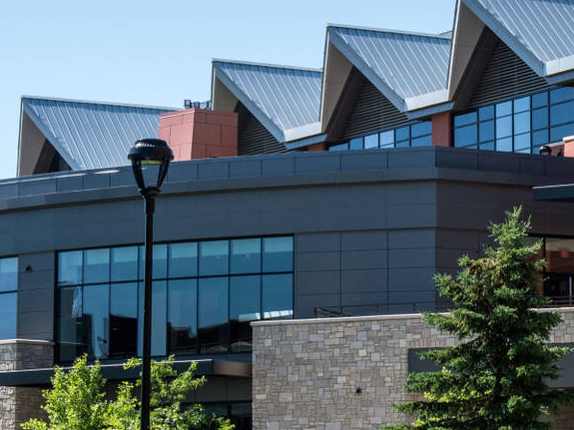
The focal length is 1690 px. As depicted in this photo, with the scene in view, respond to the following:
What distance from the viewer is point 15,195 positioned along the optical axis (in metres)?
47.9

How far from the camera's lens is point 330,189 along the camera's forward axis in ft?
141

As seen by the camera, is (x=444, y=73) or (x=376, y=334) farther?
(x=444, y=73)

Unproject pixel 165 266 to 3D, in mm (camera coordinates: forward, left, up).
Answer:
(45229, 3160, -1357)

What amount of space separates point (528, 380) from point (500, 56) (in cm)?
2863

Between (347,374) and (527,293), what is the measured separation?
490 inches

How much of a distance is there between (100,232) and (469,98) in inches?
631

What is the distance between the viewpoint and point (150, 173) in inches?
787

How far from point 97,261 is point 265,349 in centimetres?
686

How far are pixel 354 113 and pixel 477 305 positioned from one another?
3545 centimetres

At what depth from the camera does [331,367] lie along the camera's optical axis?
40103 mm

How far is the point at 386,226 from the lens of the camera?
138 ft

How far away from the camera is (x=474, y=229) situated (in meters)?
42.3

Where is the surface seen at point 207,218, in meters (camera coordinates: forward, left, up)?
(44.38, 2.04, -0.10)

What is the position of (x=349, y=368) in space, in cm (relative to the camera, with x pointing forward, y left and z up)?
(3980, -148, -360)

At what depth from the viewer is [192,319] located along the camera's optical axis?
44572 mm

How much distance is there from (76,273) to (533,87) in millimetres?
16212

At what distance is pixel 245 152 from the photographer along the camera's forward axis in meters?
68.9

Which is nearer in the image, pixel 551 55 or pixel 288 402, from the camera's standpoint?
pixel 288 402

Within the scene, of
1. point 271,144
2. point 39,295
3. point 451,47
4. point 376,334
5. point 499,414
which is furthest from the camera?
point 271,144

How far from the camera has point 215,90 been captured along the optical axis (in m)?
69.4

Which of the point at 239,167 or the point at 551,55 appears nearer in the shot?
the point at 239,167

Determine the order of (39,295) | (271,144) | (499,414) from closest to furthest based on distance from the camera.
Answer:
(499,414) → (39,295) → (271,144)
